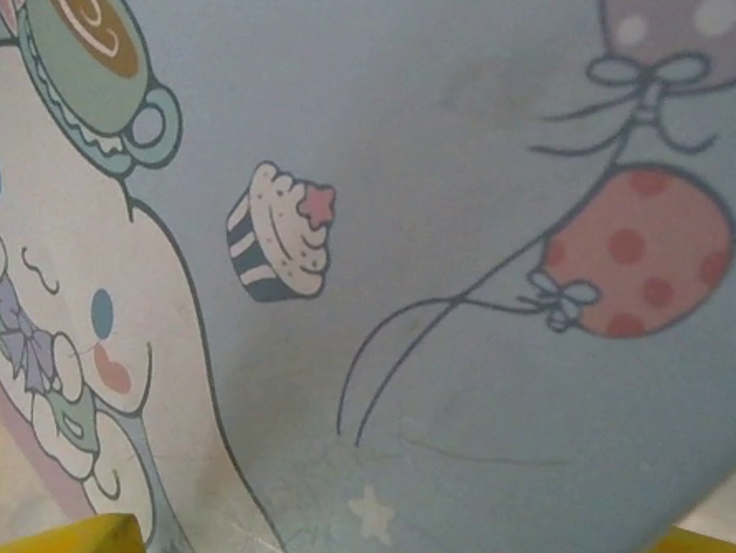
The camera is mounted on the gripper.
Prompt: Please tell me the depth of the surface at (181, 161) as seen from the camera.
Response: About 0.083 m.

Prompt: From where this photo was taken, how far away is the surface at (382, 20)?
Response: The depth is 0.065 m.

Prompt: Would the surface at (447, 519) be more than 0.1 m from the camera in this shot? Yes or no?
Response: No

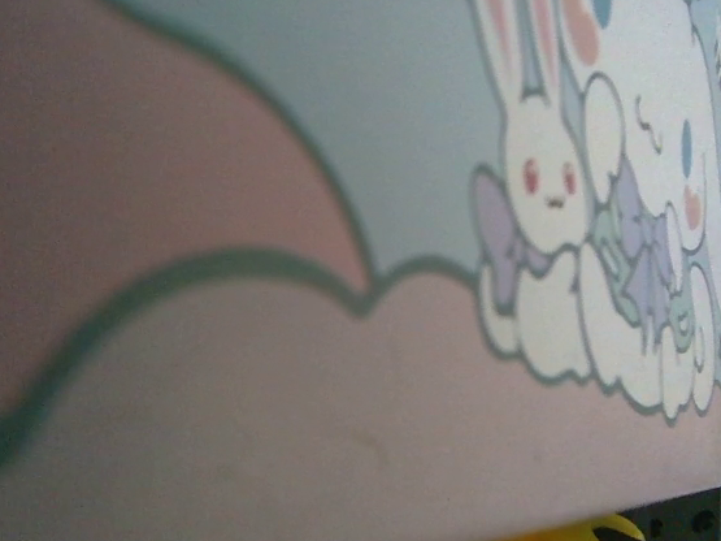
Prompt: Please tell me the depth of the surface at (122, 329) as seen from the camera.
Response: About 0.031 m.

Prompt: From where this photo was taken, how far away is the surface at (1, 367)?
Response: The depth is 0.028 m.

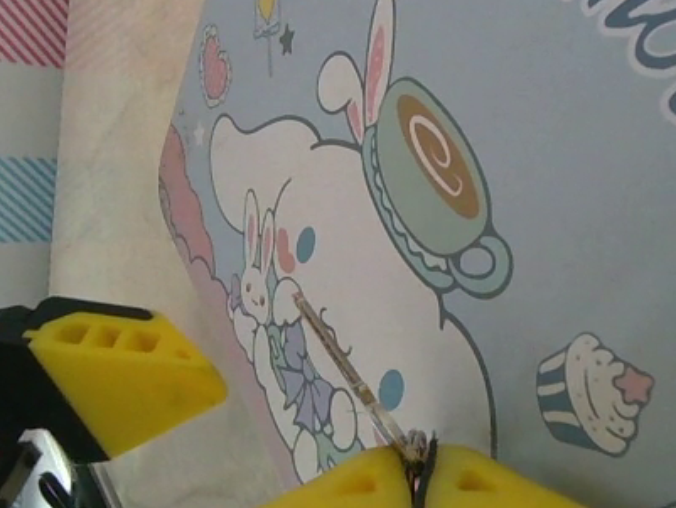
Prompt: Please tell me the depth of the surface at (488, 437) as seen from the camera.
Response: About 0.090 m.

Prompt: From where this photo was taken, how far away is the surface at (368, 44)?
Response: The depth is 0.108 m.

